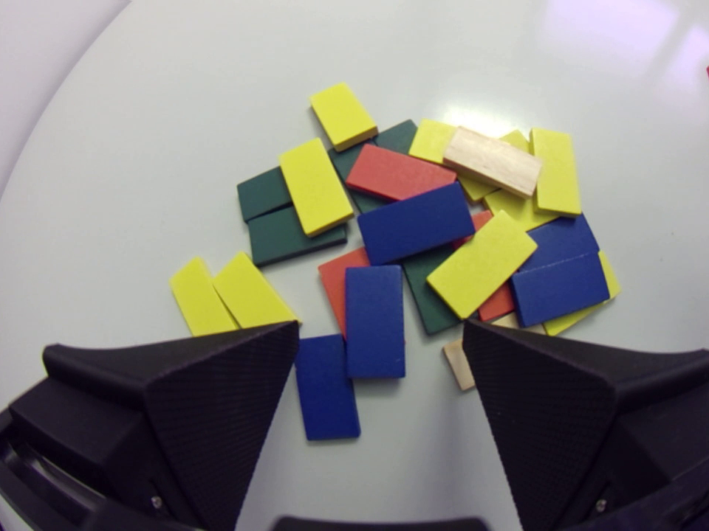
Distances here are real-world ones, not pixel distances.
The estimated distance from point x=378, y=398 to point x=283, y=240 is 7.6 centimetres.
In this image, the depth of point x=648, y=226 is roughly 11.8 centimetres.
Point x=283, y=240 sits 14.0 centimetres from the camera.
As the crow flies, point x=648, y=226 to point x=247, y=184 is 20.1 centimetres.
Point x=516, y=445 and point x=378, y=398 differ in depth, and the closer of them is point x=516, y=445.
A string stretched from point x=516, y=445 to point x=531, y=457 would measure 0.8 centimetres.
